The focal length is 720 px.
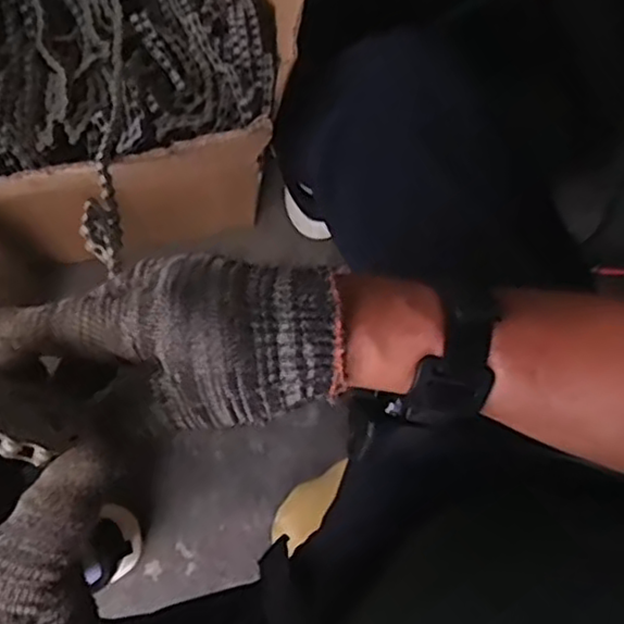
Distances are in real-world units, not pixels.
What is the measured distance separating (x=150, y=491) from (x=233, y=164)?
409mm

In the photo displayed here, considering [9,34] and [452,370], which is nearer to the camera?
[452,370]

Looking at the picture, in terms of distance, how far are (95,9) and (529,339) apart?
1.809 feet

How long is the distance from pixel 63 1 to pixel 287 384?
1.769 ft

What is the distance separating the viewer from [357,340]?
13.16 inches

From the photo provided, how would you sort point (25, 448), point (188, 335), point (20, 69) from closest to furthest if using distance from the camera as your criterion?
point (25, 448) < point (188, 335) < point (20, 69)

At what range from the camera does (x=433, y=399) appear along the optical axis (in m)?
0.344

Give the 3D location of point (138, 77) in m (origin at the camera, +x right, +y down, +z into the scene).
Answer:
(-0.158, -0.213, 0.642)

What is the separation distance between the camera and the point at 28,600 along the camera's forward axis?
0.877 ft

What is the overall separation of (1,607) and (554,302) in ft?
0.911

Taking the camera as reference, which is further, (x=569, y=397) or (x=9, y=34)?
(x=9, y=34)

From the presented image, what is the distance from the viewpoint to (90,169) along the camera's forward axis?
52.6 cm

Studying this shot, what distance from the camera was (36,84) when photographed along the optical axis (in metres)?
0.629

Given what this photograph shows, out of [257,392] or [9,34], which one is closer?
[257,392]

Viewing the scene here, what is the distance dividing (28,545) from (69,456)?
0.036 meters

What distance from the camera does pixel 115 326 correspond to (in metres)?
0.314

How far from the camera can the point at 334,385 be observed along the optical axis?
0.336 meters

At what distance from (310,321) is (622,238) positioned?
0.776 metres

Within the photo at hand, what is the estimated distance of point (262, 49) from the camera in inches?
26.45

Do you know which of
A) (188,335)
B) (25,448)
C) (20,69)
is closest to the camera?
(25,448)

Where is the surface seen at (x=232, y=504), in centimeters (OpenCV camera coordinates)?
(-9.9, 23.4, 87.5)

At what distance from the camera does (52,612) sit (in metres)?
0.272

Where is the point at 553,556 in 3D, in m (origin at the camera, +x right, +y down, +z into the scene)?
(0.118, 0.120, 0.364)
